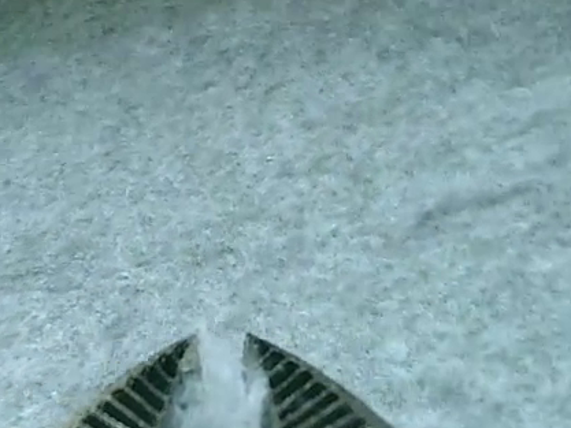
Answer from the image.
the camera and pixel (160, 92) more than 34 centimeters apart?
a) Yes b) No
b
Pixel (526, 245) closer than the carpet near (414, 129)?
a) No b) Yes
b
